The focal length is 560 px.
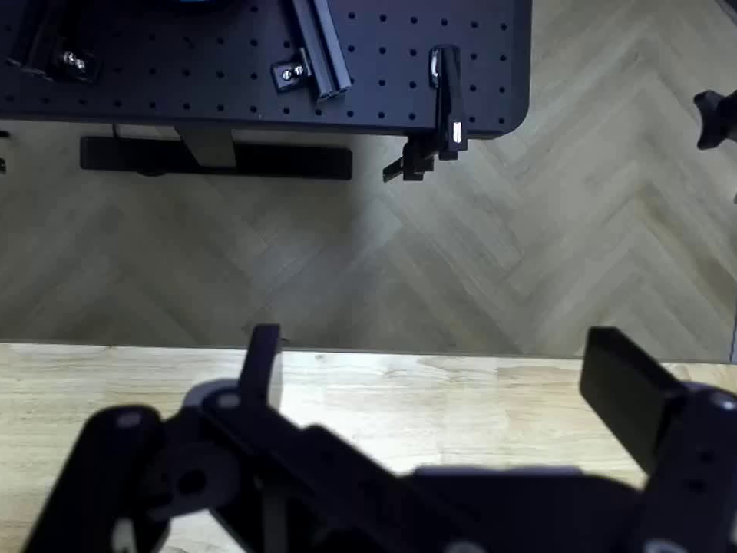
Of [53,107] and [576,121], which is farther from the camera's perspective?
[576,121]

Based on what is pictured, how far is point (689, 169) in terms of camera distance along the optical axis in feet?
5.294

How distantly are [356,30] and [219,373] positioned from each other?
1.296 feet

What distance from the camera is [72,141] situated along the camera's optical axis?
4.228 feet

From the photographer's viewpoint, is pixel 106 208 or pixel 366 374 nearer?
pixel 366 374

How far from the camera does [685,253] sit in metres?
1.619

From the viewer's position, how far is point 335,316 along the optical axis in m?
1.430

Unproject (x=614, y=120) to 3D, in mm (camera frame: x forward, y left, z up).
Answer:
(1558, -654, 418)

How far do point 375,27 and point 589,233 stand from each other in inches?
45.07

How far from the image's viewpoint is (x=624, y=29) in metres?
1.553

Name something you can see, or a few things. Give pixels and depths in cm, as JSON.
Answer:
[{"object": "black perforated bench", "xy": [219, 70], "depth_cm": 53.9}]

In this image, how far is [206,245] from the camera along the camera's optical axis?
1360mm

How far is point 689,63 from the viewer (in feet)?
5.240

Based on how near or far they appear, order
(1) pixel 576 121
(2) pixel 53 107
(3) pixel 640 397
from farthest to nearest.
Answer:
(1) pixel 576 121
(2) pixel 53 107
(3) pixel 640 397

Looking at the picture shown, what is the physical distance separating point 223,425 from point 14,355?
0.592 m

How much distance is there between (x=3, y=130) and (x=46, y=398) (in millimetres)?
949

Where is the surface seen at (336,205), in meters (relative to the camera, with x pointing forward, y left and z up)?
(1.419, 0.082, 0.179)

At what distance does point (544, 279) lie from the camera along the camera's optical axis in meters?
1.528
